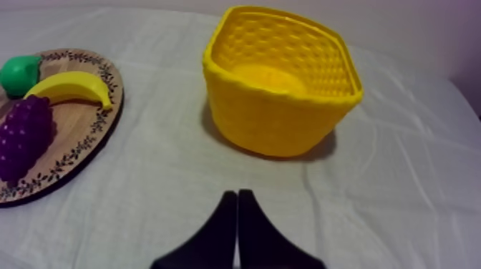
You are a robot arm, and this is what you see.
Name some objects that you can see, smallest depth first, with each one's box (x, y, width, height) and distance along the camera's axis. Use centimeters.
purple grape bunch: [0, 95, 54, 89]; 23.5 cm
green toy fruit: [0, 56, 42, 42]; 29.9 cm
round wooden plate: [0, 49, 124, 158]; 30.1 cm
yellow banana: [24, 71, 88, 39]; 31.0 cm
yellow basket: [203, 6, 160, 151]; 45.0 cm

